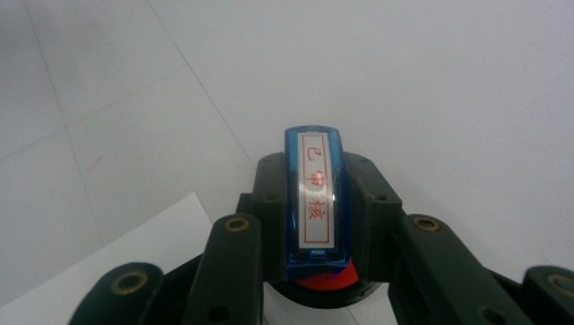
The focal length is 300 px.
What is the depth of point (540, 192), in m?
0.148
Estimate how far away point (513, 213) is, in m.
0.145
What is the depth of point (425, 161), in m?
0.162
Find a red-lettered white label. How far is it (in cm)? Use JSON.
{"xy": [316, 186], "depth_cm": 8.7}
